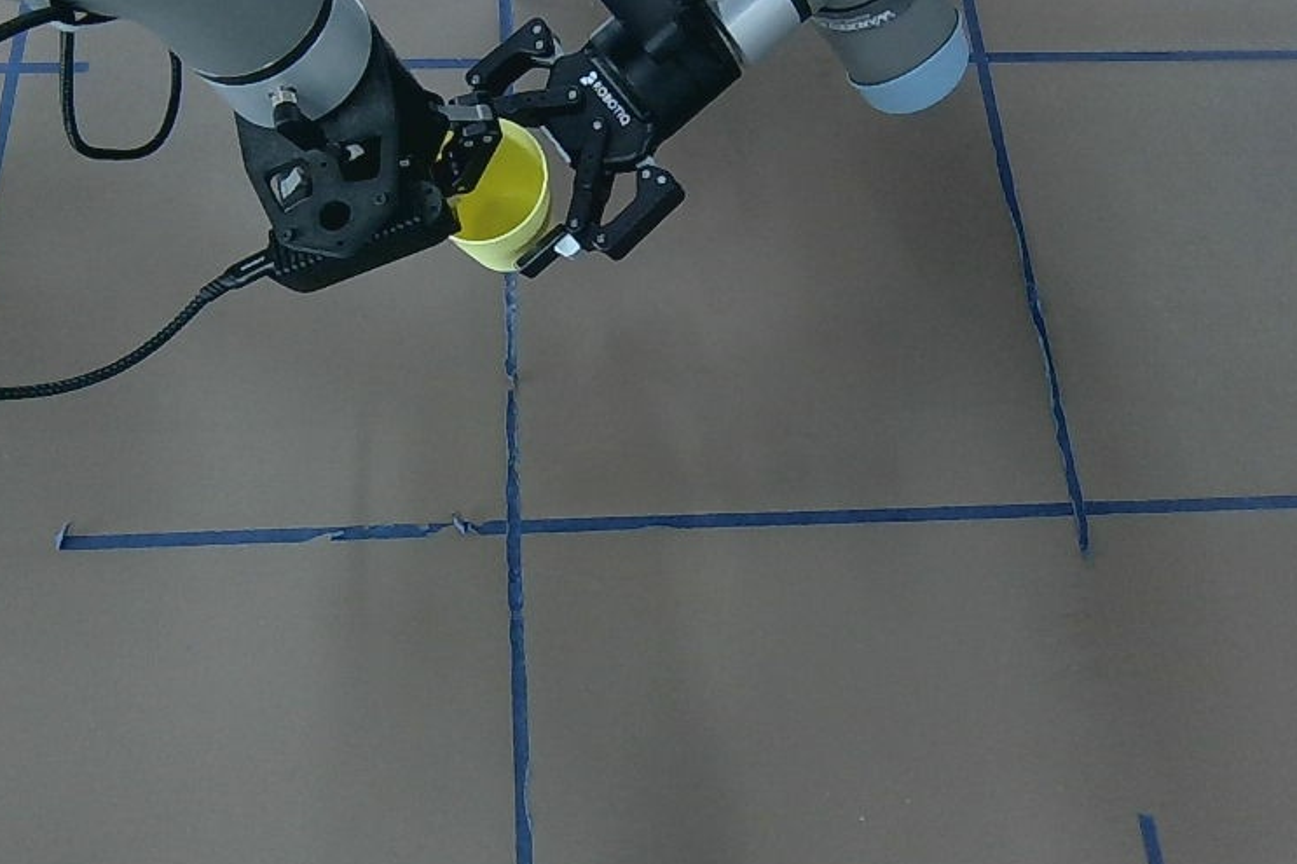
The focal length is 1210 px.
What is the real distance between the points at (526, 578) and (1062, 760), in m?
0.37
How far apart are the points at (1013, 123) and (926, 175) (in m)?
0.10
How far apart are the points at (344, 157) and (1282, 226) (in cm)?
78.8
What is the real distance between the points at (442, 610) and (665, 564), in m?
0.15
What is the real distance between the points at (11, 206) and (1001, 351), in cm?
76.0
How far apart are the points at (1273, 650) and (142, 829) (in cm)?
75.1
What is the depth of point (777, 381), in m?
0.89
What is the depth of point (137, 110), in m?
0.96
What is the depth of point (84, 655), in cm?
78.7
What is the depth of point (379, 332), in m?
0.89
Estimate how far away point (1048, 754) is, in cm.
78.5
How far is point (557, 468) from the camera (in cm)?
85.3
